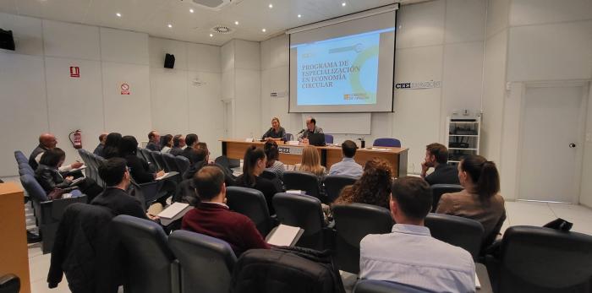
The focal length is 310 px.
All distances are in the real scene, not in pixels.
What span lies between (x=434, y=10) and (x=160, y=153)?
21.6 ft

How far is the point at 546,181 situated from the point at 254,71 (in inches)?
339

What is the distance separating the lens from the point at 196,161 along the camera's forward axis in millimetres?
4027

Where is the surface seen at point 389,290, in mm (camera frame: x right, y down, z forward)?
(307, 472, 1009)

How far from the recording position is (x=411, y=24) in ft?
23.8

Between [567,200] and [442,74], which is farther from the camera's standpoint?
[442,74]

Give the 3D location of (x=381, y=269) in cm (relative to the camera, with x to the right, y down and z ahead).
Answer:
(34, 50, 123)

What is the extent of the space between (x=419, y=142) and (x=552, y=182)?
258 cm

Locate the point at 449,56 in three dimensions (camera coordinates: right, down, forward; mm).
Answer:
(3428, -2002, 6859)

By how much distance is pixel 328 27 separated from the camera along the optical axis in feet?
27.6

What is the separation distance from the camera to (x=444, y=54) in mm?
6906

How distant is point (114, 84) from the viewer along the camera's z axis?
29.9 ft

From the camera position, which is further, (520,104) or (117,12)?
(117,12)

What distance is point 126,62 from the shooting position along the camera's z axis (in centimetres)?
923

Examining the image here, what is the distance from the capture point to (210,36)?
32.8 ft

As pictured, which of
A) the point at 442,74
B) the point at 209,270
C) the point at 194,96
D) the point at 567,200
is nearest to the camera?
the point at 209,270

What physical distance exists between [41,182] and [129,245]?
9.11 feet

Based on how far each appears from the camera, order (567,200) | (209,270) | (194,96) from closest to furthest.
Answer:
(209,270), (567,200), (194,96)

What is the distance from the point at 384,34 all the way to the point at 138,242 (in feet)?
23.4

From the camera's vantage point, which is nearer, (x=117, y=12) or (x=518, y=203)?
(x=518, y=203)

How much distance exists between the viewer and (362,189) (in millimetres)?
2414

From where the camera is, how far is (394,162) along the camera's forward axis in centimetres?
531

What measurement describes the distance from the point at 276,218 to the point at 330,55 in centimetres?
662
